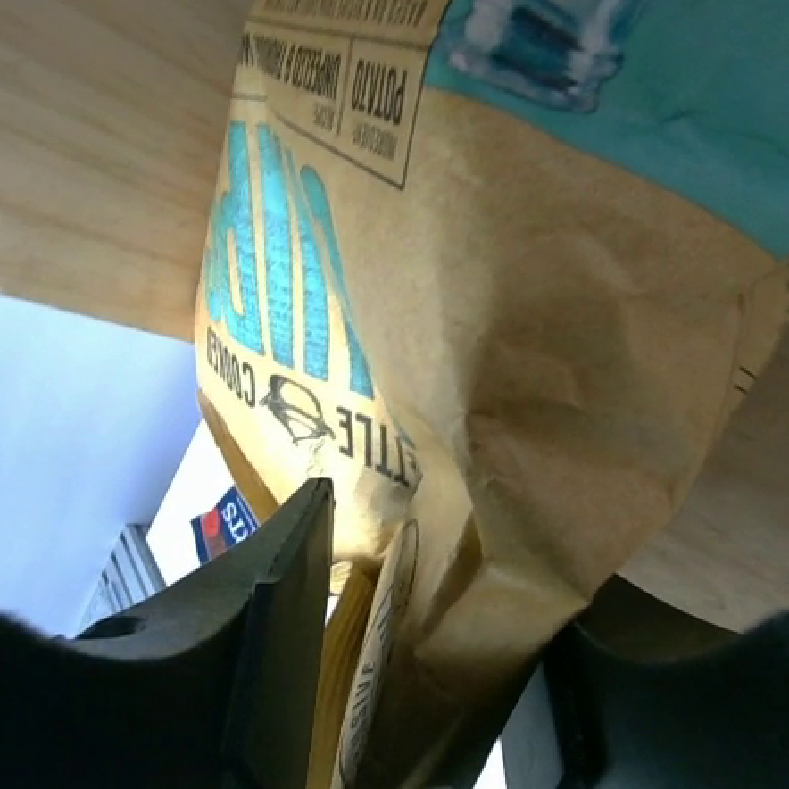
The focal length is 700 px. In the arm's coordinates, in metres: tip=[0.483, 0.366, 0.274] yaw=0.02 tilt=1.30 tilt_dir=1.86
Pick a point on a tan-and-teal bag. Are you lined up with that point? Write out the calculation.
Tan-and-teal bag: at (581, 318)
Spot straight below the gripper: (526, 513)
Offset right in the picture: about 0.065 m
Offset up in the picture: about 0.007 m
Picture right, in the arm's axes = (cos(yaw), sin(yaw)) = (cos(0.02), sin(0.02)) = (1.000, 0.020)
Picture up, in the arm's axes = (-sin(yaw), cos(yaw)) = (-0.020, 1.000)
Move = offset right * picture right + offset up * picture up = 0.065 * (1.000, 0.020) + 0.007 * (-0.020, 1.000) = (0.065, 0.008) m
Goal = tip + move = (0.483, 0.366) + (0.065, 0.008) = (0.548, 0.374) m
Length of the move = sqrt(0.065^2 + 0.008^2) = 0.065 m
Lined up (within 0.02 m)? 0.065 >= 0.02, so no
